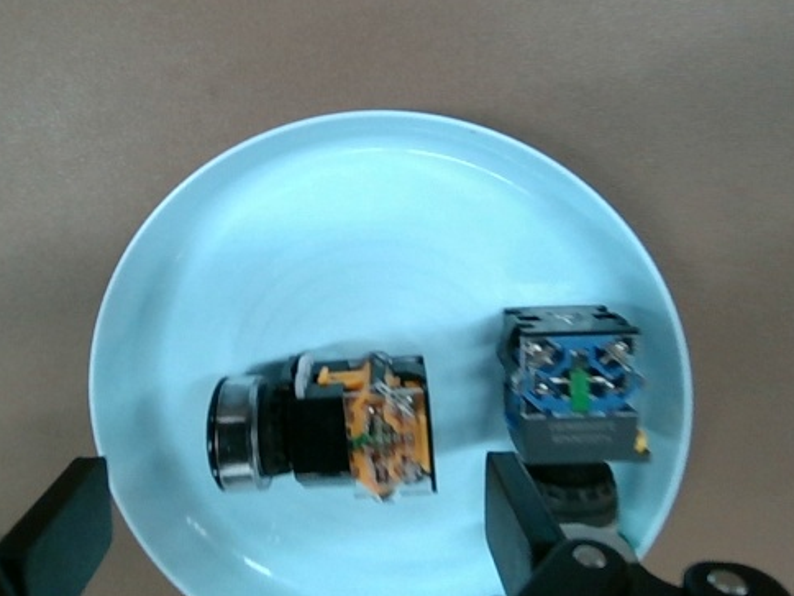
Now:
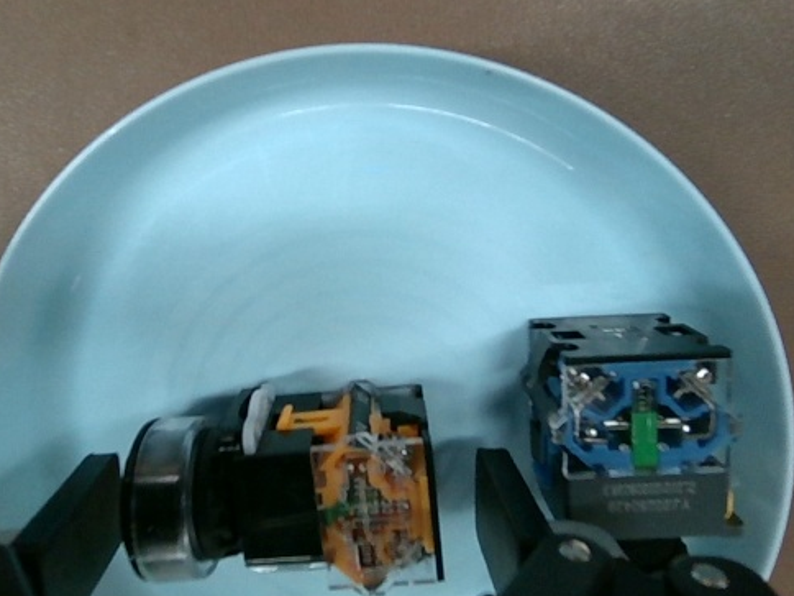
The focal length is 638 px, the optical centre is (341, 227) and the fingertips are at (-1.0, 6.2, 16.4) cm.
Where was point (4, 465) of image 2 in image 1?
[114, 410]
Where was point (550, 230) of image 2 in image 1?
[519, 243]
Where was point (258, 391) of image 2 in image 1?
[303, 357]
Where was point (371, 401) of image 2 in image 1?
[385, 366]
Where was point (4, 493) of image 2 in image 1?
[113, 430]
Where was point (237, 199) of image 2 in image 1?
[287, 217]
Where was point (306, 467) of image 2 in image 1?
[339, 408]
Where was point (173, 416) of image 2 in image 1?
[238, 375]
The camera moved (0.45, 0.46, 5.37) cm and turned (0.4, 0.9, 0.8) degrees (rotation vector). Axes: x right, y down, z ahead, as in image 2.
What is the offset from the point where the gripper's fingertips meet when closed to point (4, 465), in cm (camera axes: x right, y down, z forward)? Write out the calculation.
Match in image 1: (114, 410)
Lens distortion: small
Corrected for the turn = (114, 410) rotated by (-0.4, -0.9, -0.8) degrees = (105, 419)
Disparity in x = 105 - 4 = 101 px
Pixels from centre = 105 - 341 = -236 px
Depth = (focal length * move right - pixels from centre * move ahead) / disparity = (638 * 0.45 - (-236) * 5.37) / 101 = (287.1 - (-1267.32)) / 101 = 1554.42 / 101 = 15.4 cm
Right of the camera = (x - centre x) * depth / focal length = (4 - 341) * 15.4 / 638 = -8.1 cm
Down from the camera = (y - centre y) * depth / focal length = (465 - 227) * 15.4 / 638 = 5.7 cm
From the fingertips = (right, down, depth) - fingertips = (-8.1, 5.7, 15.4) - (-1.0, 6.2, 16.4) = (-7.1, -0.5, -1.0) cm
Would the fingertips close on that exact spot? no
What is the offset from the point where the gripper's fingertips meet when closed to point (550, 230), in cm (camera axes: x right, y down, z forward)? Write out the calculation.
Match in image 1: (519, 243)
Lens distortion: small
Corrected for the turn = (519, 243) rotated by (-0.4, -0.9, -0.8) degrees = (509, 245)
Disparity in x = 509 - 550 = -41 px
Pixels from centre = 509 - 341 = 168 px
Depth = (focal length * move right - pixels from centre * move ahead) / disparity = (638 * 0.45 - 168 * 5.37) / (-41) = (287.1 - 902.16) / (-41) = -615.06 / (-41) = 15.0 cm
Right of the camera = (x - centre x) * depth / focal length = (550 - 341) * 15.0 / 638 = 4.9 cm
Down from the camera = (y - centre y) * depth / focal length = (230 - 227) * 15.0 / 638 = 0.1 cm
From the fingertips = (right, down, depth) - fingertips = (4.9, 0.1, 15.0) - (-1.0, 6.2, 16.4) = (5.9, -6.1, -1.4) cm
Would the fingertips close on that exact spot? no
